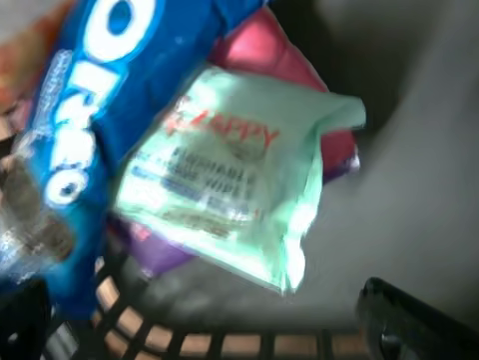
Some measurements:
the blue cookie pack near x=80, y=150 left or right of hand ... Left
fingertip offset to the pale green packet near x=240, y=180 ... 1 centimeter to the right, 2 centimeters up, 3 centimeters forward
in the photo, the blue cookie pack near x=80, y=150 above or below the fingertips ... Above
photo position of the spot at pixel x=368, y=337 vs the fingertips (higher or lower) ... Lower
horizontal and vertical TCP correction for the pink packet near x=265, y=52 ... 2 centimeters to the right, 6 centimeters up
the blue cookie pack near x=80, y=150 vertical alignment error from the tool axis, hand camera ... 3 centimeters up
